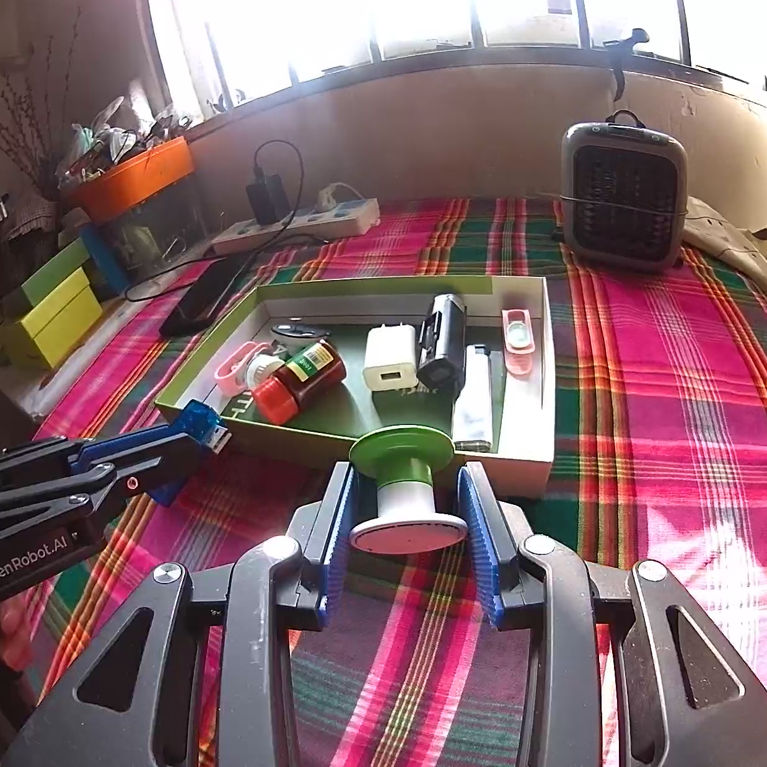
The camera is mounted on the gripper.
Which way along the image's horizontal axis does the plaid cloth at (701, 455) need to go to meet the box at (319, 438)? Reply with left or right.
left
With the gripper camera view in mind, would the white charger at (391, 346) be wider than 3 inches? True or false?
false
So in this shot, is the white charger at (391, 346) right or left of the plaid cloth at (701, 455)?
left
